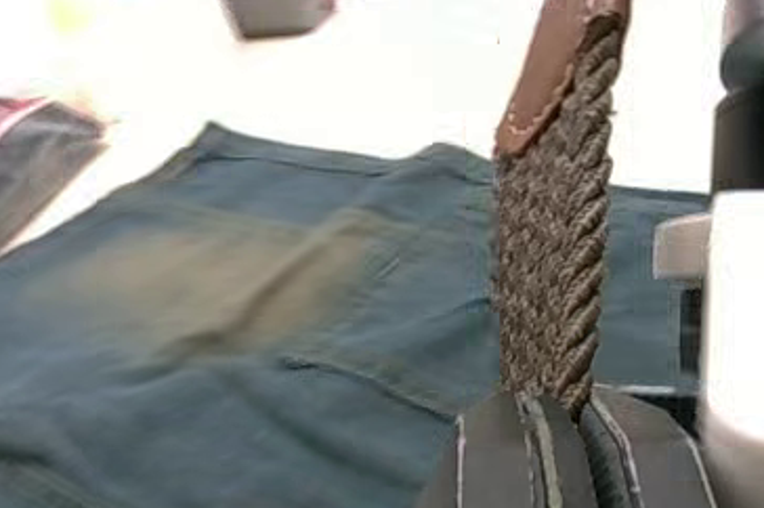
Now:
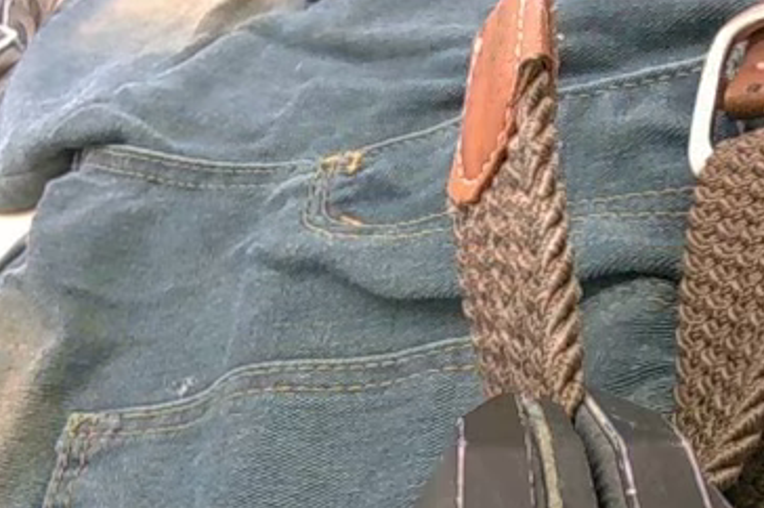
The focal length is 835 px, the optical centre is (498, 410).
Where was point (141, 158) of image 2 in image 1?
[61, 491]
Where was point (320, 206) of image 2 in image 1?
out of view
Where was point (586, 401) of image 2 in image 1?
on the gripper
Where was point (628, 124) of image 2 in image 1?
out of view
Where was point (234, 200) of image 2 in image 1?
out of view
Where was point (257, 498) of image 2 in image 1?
out of view
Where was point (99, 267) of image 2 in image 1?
out of view
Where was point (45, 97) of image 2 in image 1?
out of view
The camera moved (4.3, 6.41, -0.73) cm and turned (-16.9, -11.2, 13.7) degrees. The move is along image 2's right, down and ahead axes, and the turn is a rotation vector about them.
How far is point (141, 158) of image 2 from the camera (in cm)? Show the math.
In image 1: (61, 491)
Lens distortion: small
Corrected for the turn = (61, 491) rotated by (16.9, 11.2, -13.7) degrees = (252, 323)
Disparity in y = 323 - 158 = 165 px
Pixels from centre = 323 - 410 = -87 px
Depth = (focal length * move down - pixels from centre * move ahead) / disparity = (835 * 6.41 - (-87) * (-0.73)) / 165 = (5352.35 - 63.51) / 165 = 5288.84 / 165 = 32.1 cm
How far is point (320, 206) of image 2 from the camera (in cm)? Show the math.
In image 1: out of view, so can't triangulate
Depth ~ 26.1 cm
